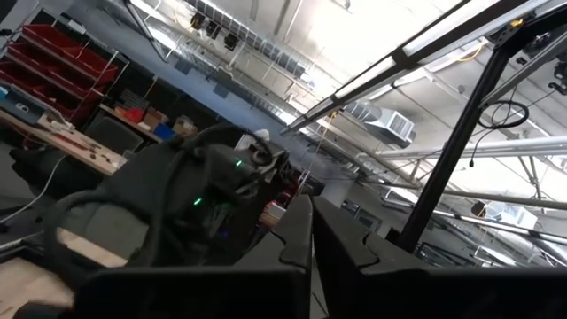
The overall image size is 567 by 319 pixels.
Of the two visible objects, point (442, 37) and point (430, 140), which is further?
point (430, 140)

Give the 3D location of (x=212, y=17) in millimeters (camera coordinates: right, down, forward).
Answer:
(-982, -1937, 3814)

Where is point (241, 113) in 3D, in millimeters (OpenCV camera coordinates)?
(-764, -833, 4966)

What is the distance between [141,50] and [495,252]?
21.693ft

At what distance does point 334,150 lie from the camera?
5175mm

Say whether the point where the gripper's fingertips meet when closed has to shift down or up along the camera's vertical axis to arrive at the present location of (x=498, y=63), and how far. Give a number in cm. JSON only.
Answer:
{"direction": "up", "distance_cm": 27.6}

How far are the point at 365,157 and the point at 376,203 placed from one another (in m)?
0.878

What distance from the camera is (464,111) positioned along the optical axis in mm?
747

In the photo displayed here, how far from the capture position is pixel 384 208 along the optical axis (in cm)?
521.7

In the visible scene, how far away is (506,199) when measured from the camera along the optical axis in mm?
3436

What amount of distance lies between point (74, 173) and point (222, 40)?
292.7 cm

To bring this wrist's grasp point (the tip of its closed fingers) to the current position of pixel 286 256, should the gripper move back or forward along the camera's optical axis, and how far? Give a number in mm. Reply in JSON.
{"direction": "back", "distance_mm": 47}

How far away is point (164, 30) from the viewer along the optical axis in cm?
456.6

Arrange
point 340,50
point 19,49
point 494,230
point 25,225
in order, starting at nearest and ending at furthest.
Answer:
1. point 25,225
2. point 340,50
3. point 19,49
4. point 494,230

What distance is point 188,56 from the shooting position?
466.4 centimetres

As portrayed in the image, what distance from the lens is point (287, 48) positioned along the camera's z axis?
12.177 ft

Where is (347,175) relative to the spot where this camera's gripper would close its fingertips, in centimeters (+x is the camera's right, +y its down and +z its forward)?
(113.8, 22.0, 520.0)

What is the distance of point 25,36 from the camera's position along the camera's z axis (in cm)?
371.7

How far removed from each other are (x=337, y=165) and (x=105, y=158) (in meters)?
3.910

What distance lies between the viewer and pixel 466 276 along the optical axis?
0.035m

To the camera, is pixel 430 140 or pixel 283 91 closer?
pixel 430 140

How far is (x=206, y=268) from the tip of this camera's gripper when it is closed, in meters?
0.076

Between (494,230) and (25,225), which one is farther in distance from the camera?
(494,230)

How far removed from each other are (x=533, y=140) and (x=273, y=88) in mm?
3335

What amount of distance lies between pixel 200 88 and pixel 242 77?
2.414 feet

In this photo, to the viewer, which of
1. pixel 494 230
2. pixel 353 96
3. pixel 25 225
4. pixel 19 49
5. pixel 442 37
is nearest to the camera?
pixel 442 37

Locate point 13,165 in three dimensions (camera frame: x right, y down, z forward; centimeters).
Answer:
(-223.6, 2.6, 233.5)
